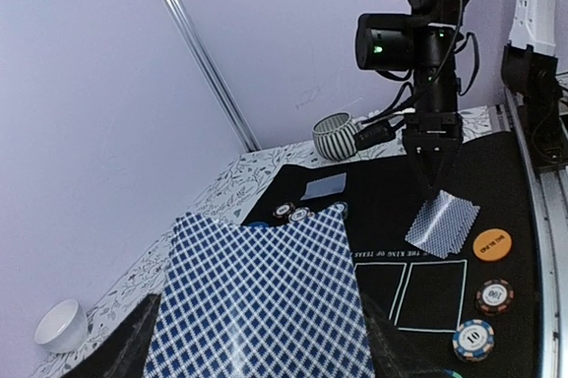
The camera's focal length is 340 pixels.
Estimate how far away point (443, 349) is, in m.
0.24
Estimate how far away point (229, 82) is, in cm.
97.5
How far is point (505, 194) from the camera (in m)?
0.36
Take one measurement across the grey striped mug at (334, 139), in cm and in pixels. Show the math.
True size ≈ 10.6 cm
Edge pixels: (330, 160), (340, 112)
Size in the image = √((340 − 330)² + (160 − 112)²) = 49 px
